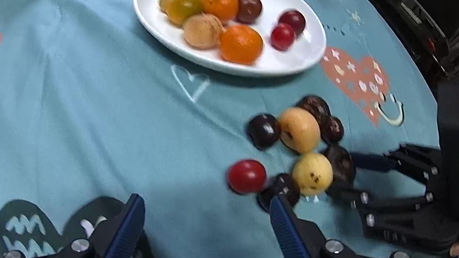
Prompt: A card covers exactly one half of the image, left or right. Which half must it be if the part of the white plate at (307, 50) is showing?
Response: left

Prompt: If the tan fruit at (301, 130) slid sideways at a constant speed, which way, right or left, would get it out of the photo sooner?
Response: right

Prompt: Which side of the tan fruit at (301, 130) do I nudge, left or right, so it ends up farther from the middle of the image?
Response: left

